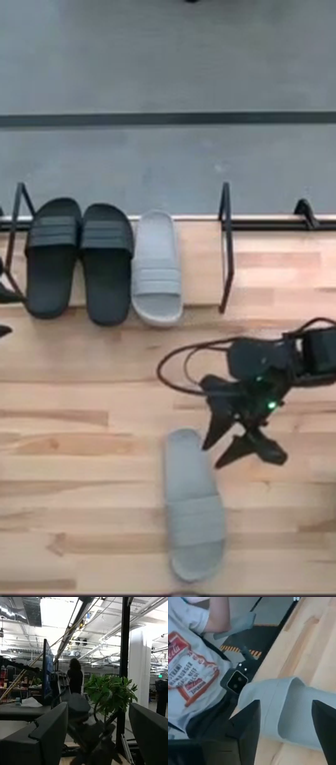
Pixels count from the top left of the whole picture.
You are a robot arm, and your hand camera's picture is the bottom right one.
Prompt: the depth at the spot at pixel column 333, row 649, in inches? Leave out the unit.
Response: 10.8

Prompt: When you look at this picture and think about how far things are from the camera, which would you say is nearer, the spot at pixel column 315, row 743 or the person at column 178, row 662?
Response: spot at pixel column 315, row 743

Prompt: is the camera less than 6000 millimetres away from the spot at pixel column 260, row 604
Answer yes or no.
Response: yes

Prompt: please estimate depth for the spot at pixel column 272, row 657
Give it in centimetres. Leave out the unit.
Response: 36.4

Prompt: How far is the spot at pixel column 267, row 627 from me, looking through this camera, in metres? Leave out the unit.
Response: 1.876

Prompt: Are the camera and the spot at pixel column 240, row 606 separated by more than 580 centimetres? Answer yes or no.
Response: no

